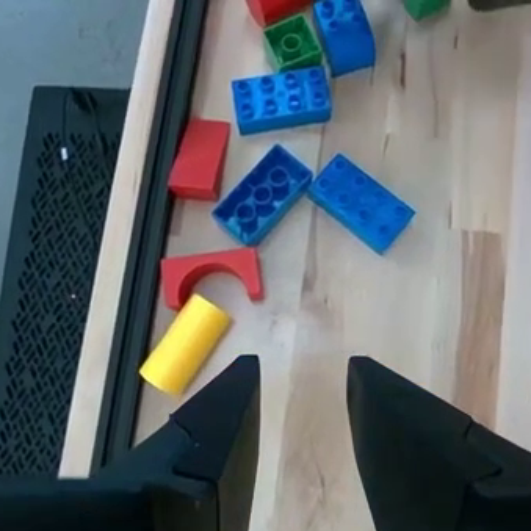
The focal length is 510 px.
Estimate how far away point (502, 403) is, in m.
0.317
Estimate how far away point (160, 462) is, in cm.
6.0
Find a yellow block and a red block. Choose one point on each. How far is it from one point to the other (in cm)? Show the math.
Yellow block: pixel (199, 326), depth ≈ 31.0 cm
Red block: pixel (196, 173), depth ≈ 33.2 cm
Difference across the image ≈ 9.9 cm
Depth difference = 33.2 − 31.0 = 2.2 cm
Total distance = √(difference across the image² + depth difference²) = √(9.9² + 2.2²) = 10.1 cm
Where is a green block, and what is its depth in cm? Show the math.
Pixel: (290, 39)
Opposite edges: (268, 51), (314, 37)
Size in the image = √((314 − 268)² + (51 − 37)²) = 48 px
Actual size ≈ 3.3 cm
Distance = focal length × actual size / size in the image = 510 × 3.3 / 48 = 35.1 cm
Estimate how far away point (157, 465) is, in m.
0.060
